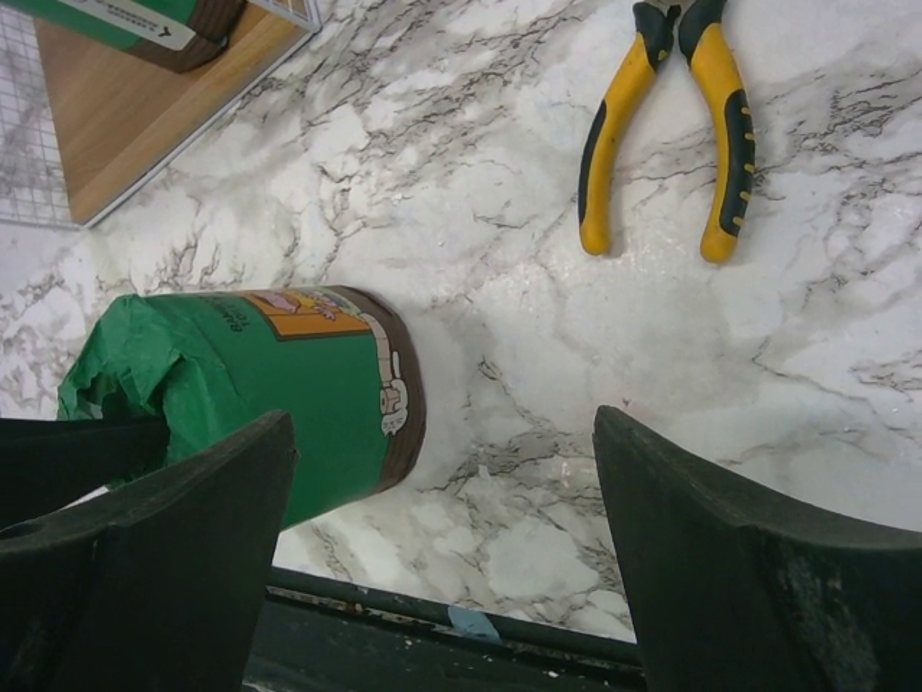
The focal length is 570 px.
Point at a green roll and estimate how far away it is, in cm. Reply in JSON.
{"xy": [206, 361], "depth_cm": 20.3}
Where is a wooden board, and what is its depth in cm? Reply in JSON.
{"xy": [123, 111], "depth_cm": 41.0}
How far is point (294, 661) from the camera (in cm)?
37.1
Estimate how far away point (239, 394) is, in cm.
20.8
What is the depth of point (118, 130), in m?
0.42
